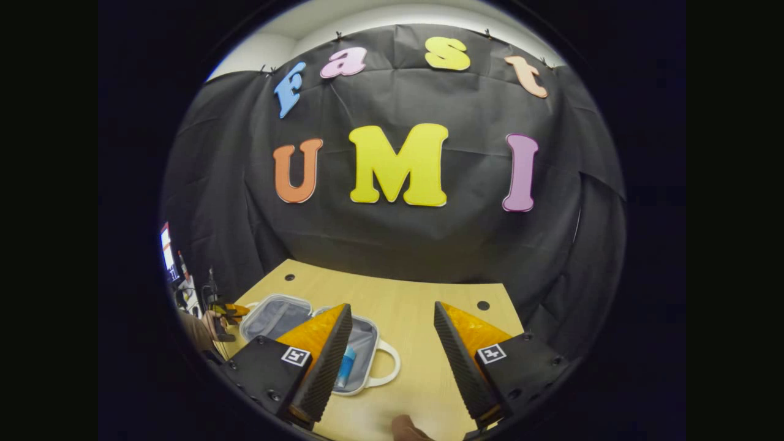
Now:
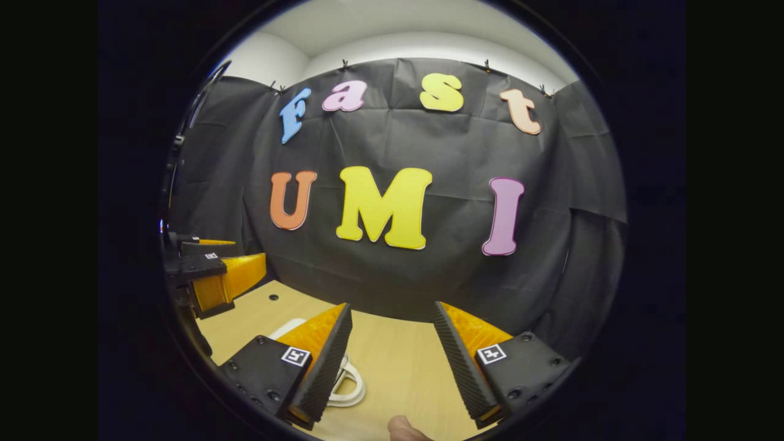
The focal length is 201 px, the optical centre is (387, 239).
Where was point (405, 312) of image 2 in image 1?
[428, 274]
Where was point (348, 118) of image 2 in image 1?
[351, 81]
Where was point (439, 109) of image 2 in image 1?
[446, 68]
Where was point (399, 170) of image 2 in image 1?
[412, 126]
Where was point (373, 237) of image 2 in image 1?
[391, 197]
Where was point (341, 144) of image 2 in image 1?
[346, 106]
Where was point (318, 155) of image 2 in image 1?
[322, 122]
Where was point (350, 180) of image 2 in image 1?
[361, 141]
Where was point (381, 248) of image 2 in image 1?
[400, 209]
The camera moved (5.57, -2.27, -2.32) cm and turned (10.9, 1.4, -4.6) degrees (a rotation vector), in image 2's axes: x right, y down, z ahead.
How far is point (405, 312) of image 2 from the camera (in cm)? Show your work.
Same point in image 1: (428, 274)
Lens distortion: too large to triangulate
Depth by eye ≈ 79.7 cm
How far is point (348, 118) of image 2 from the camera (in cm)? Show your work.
Same point in image 1: (351, 81)
Lens distortion: too large to triangulate
Depth by eye ≈ 70.8 cm
